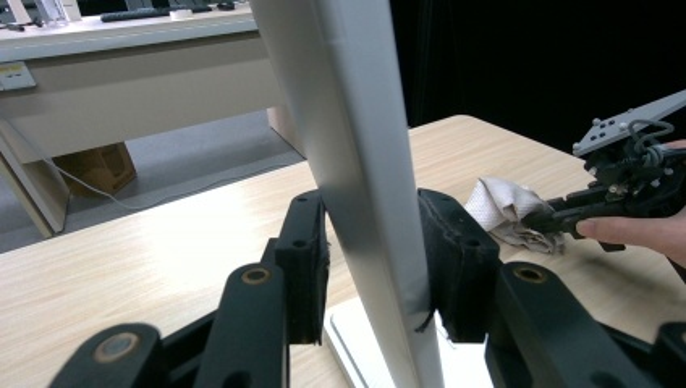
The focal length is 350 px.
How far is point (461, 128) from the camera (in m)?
0.644
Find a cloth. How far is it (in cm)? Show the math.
Position in the image: (500, 202)
Opposite edges: (506, 242), (533, 192)
Span in the image = sqrt((533 - 506)^2 + (242 - 192)^2) = 57 px
Physical span ≈ 6.1 cm
Depth = focal length * physical span / span in the image = 350 * 6.1 / 57 = 37.5 cm
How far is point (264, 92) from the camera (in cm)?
165.0
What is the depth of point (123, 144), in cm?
177.8
